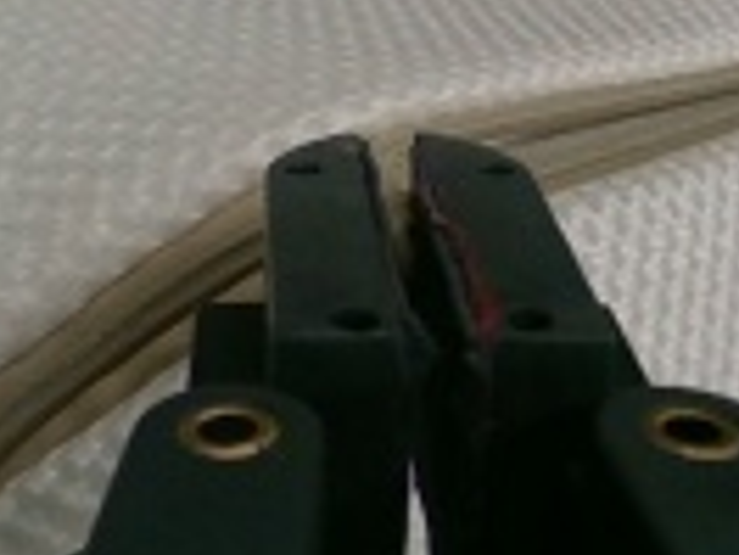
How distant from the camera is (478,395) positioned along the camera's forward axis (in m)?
0.080

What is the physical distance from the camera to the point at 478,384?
0.080 m

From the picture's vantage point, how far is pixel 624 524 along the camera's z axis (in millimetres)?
70

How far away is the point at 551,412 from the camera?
3.12 inches

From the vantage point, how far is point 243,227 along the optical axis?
0.425ft

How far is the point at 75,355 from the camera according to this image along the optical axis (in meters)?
0.121

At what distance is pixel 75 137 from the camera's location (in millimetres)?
144

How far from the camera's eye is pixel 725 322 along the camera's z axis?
0.167m
